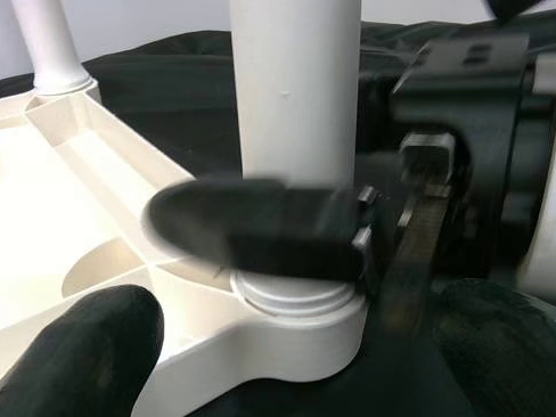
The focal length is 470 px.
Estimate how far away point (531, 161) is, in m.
0.10
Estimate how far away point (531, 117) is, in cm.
10.4
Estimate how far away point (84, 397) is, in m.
0.07
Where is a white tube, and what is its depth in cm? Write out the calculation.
Position in the image: (59, 74)
Edge pixels: (29, 49), (72, 37)
Span in the image = √((72 − 29)² + (49 − 37)²) = 45 px
Physical span ≈ 3.4 cm
Distance from the camera = focal length × physical span / span in the image = 470 × 3.4 / 45 = 35.5 cm
